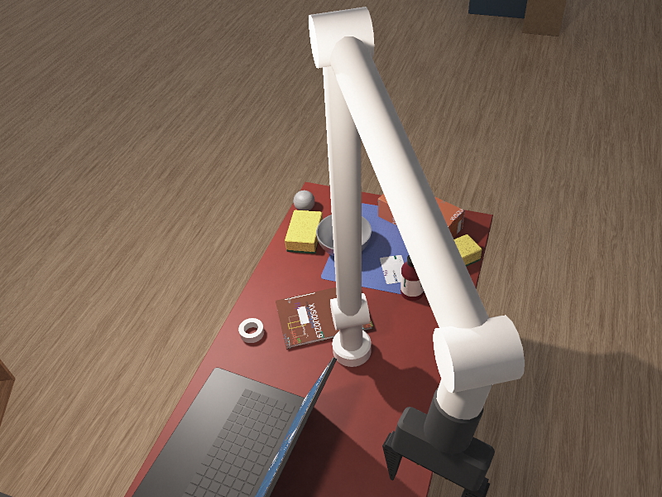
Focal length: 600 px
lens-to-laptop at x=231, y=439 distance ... 1.14 metres
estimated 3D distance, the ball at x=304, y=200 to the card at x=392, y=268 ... 0.30 metres
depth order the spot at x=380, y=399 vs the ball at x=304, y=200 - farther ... the ball at x=304, y=200
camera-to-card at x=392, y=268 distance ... 1.44 metres
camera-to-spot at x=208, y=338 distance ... 2.43 metres
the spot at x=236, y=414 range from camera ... 1.18 metres
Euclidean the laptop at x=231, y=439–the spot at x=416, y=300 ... 0.51 metres
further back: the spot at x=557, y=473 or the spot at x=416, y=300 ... the spot at x=557, y=473
